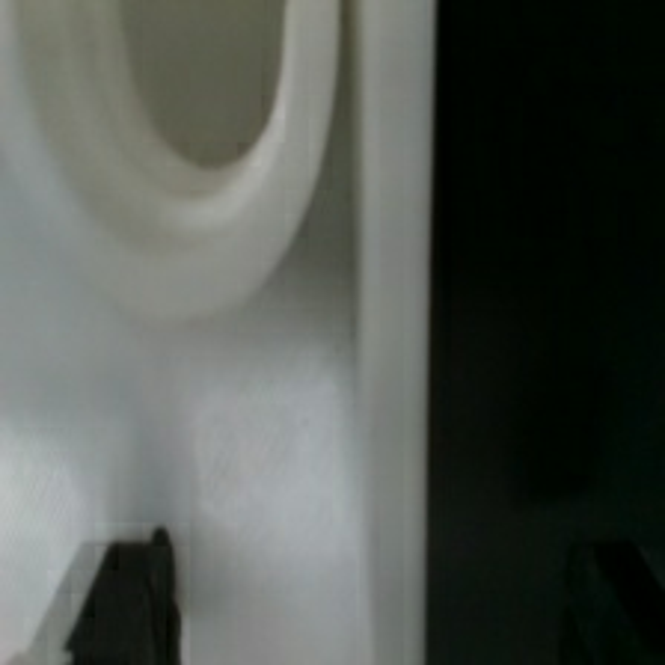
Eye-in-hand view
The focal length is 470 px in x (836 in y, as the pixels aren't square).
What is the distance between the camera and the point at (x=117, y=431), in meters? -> 0.084 m.
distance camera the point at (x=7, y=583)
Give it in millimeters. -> 89 mm.
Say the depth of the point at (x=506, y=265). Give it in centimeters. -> 8.2 cm.
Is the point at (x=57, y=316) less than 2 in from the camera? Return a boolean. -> False
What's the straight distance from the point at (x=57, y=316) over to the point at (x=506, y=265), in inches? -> 3.0 in.
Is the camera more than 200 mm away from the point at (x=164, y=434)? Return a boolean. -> False
